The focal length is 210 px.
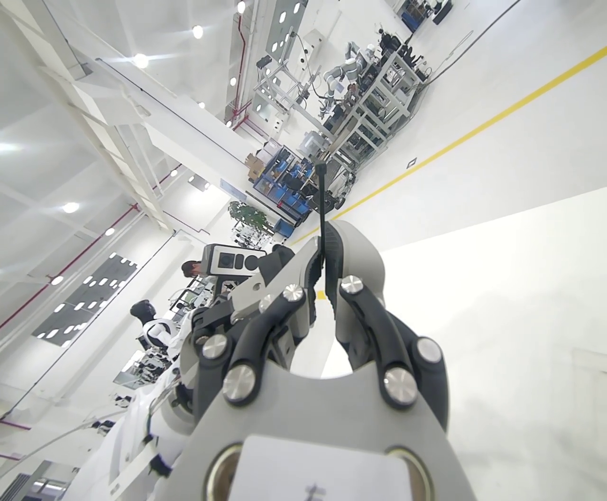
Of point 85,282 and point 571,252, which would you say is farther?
point 85,282

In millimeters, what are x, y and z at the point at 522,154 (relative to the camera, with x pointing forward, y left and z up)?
(1280, -1216, 484)

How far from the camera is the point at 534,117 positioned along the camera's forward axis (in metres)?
1.368

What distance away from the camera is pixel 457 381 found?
0.292 meters

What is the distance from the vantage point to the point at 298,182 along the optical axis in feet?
16.190

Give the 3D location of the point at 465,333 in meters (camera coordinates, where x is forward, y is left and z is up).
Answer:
(0.322, -0.219, -0.150)

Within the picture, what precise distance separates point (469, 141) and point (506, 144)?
15.65 inches

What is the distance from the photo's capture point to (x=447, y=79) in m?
3.023

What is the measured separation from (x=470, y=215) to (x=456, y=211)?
117 mm

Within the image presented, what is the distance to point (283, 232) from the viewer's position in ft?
19.545

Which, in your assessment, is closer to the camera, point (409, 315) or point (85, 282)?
point (409, 315)

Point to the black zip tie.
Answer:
[322,199]

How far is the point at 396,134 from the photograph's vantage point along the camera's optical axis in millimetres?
3474

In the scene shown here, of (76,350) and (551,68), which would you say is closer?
(551,68)

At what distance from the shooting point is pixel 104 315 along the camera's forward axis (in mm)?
5842

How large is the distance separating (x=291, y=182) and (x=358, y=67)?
2.541 m

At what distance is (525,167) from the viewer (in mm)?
1224

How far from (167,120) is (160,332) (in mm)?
4311
